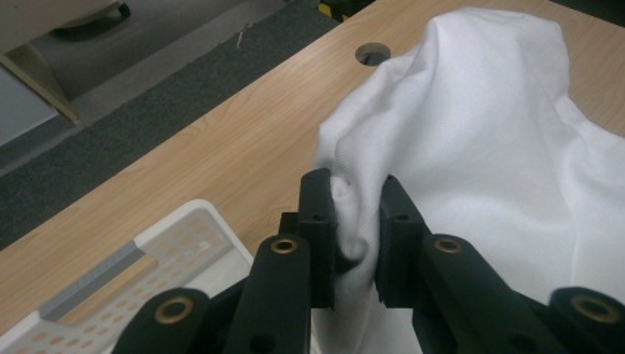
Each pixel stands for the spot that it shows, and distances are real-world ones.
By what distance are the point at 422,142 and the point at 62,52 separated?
2017 mm

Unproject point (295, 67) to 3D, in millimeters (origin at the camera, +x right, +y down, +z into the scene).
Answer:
(-23, -155, 453)

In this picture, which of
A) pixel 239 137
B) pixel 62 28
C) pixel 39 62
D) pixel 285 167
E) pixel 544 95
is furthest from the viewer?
pixel 62 28

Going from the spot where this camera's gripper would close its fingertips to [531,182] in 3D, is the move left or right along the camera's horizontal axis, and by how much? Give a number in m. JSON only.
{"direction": "right", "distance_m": 0.061}

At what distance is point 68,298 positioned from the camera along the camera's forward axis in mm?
235

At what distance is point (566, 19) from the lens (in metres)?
0.436

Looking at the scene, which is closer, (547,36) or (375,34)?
(547,36)

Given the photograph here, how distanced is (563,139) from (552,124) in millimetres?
11

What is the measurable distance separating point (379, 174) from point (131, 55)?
5.674 ft

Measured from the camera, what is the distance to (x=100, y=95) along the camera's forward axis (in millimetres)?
1364

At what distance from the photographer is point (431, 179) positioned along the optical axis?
9.7 centimetres

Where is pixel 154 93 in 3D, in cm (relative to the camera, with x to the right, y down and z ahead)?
(-65.9, -34.6, 132.9)

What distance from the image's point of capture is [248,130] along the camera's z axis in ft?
1.326

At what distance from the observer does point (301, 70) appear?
1.471 ft

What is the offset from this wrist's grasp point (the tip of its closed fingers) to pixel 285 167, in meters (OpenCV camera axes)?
(-0.041, -0.017, 0.257)

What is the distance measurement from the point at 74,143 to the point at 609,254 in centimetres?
153.7

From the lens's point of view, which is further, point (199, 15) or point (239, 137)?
point (199, 15)

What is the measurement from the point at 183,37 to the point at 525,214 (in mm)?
1686

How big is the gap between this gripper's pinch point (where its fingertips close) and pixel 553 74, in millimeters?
98

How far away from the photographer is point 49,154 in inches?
48.13

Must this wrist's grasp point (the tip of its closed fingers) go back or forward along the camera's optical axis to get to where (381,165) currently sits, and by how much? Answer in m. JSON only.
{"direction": "back", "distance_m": 0.025}

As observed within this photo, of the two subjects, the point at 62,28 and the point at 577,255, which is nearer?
the point at 577,255

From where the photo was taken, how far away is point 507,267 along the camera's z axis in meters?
0.095

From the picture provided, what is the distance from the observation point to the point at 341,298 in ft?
0.288

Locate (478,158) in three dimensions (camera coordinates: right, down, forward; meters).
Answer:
(0.051, -0.005, 0.097)

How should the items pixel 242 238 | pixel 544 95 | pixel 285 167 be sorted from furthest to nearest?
pixel 285 167 → pixel 242 238 → pixel 544 95

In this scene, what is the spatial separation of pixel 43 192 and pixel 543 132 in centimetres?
146.0
